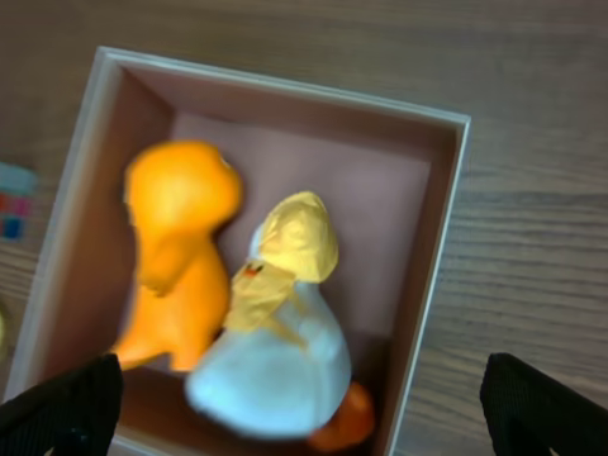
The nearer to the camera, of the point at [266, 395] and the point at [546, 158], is the point at [266, 395].
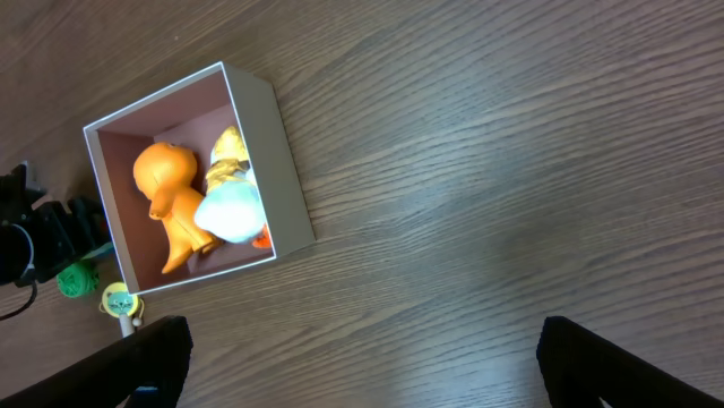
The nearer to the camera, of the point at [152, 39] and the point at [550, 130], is the point at [550, 130].
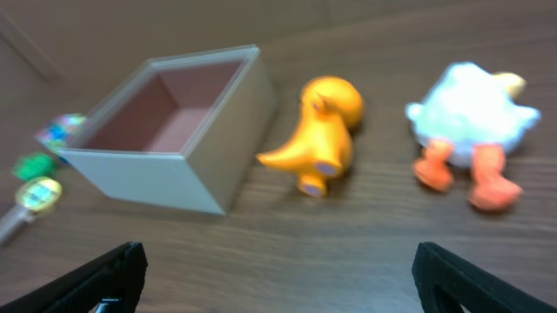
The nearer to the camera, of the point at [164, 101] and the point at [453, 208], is the point at [453, 208].
